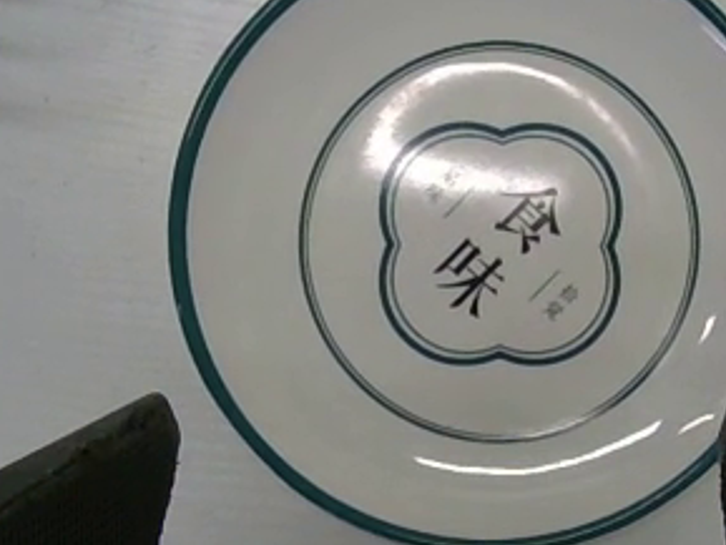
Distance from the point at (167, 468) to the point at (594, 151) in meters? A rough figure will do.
0.17 meters
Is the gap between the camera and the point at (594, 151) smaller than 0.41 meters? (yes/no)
yes
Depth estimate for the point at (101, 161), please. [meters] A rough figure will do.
0.30 meters
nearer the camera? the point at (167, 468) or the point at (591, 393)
the point at (167, 468)
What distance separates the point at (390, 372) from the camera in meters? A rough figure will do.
0.29 meters
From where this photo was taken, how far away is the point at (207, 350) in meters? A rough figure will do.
0.29 meters
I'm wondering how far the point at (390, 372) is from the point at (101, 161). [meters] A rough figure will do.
0.10 meters
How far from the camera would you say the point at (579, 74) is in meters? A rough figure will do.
0.28 meters
